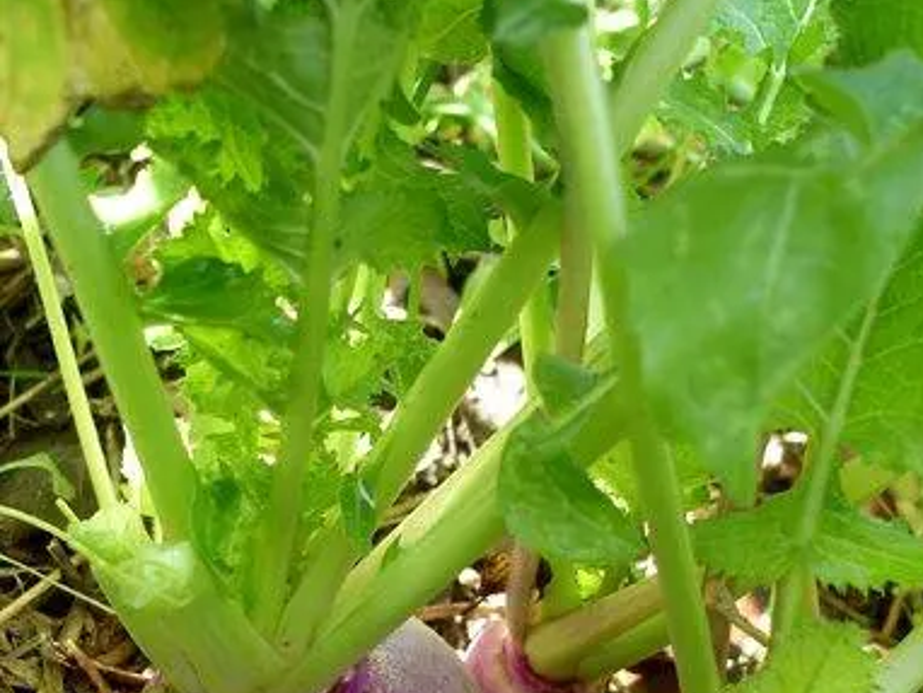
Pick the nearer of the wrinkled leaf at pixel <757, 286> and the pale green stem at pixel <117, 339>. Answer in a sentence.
Comparing the wrinkled leaf at pixel <757, 286> with the pale green stem at pixel <117, 339>, the nearer to the camera is the wrinkled leaf.
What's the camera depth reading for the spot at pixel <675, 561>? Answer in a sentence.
From where the picture was taken, the spot at pixel <675, 561> is about 523 mm away.
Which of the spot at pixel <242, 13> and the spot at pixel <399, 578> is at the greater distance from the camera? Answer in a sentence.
Checking the spot at pixel <242, 13> against the spot at pixel <399, 578>, the farther from the camera turns out to be the spot at pixel <399, 578>.
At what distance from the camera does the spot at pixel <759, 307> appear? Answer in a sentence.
In this image, the depth of the spot at pixel <759, 307> is roughly 421 mm.
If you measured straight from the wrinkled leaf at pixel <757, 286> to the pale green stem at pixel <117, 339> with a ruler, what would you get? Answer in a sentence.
The real-world distance between the wrinkled leaf at pixel <757, 286> and the pale green stem at pixel <117, 339> is approximately 173 mm.
